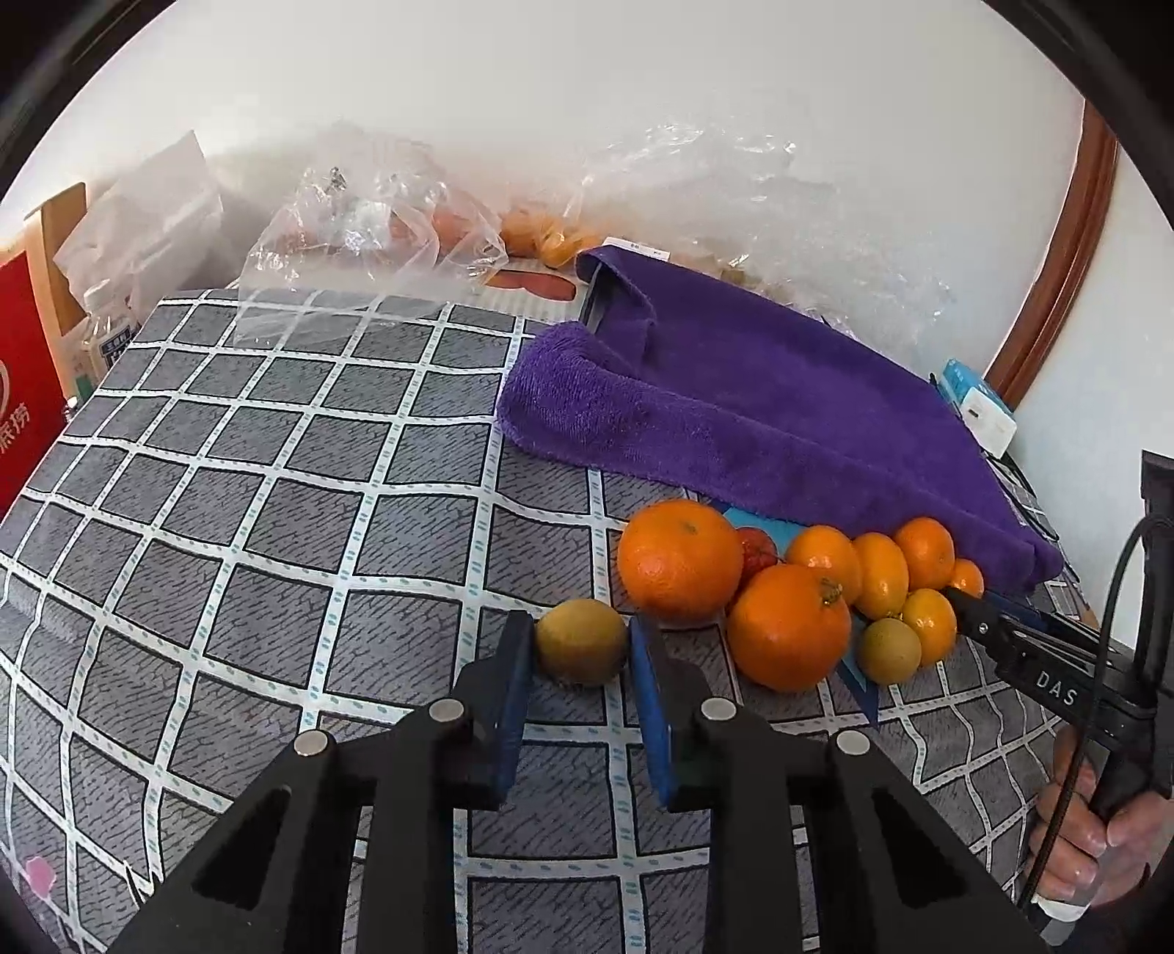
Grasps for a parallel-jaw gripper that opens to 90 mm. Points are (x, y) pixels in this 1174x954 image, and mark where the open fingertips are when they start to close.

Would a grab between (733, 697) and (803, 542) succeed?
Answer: No

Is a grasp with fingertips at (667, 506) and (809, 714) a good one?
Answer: Yes

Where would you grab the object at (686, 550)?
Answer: [[743, 522], [769, 714]]

